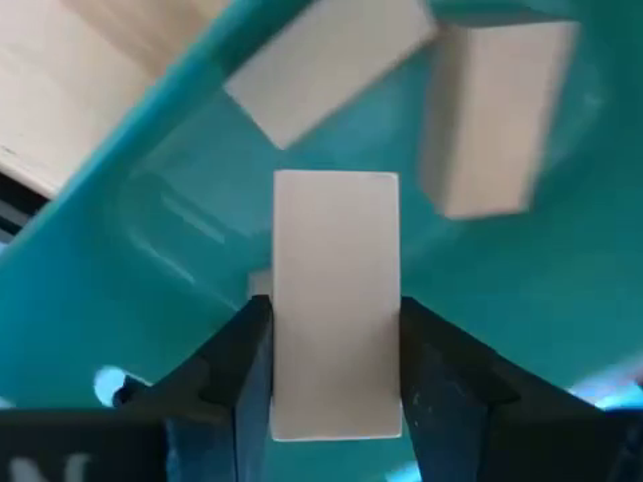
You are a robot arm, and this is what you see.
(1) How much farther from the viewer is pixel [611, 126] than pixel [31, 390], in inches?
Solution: Along the optical axis, pixel [611, 126] is offset behind pixel [31, 390] by 1.6 inches.
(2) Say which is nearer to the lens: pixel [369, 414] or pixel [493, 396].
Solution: Of pixel [369, 414] and pixel [493, 396], the lower depth value goes to pixel [493, 396].
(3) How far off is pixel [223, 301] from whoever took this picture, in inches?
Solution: Pixel [223, 301] is at a depth of 7.7 inches.
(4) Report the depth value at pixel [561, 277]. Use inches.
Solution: Pixel [561, 277] has a depth from the camera of 6.0 inches.
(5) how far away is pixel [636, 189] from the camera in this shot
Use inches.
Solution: The distance between the lens and pixel [636, 189] is 5.8 inches.
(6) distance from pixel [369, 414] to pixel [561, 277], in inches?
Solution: Measured in 3D, the distance from pixel [369, 414] to pixel [561, 277] is 3.8 inches.
